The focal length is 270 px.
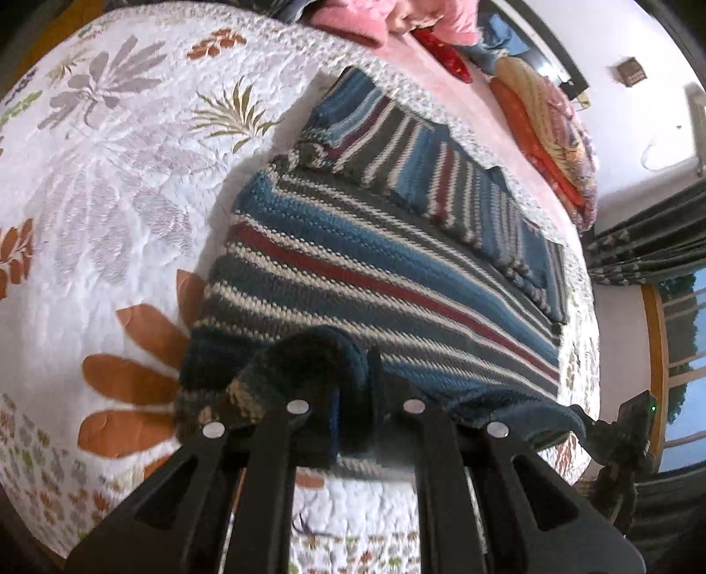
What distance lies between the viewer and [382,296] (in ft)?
0.67

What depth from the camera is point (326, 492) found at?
15.0cm

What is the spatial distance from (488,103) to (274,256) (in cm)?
92.9

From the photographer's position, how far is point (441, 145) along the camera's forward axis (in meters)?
0.30

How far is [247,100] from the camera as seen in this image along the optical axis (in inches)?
8.03

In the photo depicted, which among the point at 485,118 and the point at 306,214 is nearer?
the point at 306,214

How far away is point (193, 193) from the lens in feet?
0.52

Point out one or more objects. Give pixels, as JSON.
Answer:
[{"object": "white floral quilt", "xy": [110, 212]}]

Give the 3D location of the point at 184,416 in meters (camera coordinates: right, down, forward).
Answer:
(-0.095, 0.071, 0.119)

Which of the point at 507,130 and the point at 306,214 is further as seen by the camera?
the point at 507,130

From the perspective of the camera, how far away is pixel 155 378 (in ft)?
0.40

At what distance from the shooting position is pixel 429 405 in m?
0.08

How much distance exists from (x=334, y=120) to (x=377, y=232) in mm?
115

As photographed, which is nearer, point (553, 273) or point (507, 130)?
point (553, 273)

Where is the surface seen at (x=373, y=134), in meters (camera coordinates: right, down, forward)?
(0.021, -0.160, 0.247)

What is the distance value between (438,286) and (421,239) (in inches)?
1.85

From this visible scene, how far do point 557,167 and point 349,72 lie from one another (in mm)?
829

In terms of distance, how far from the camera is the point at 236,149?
7.33 inches
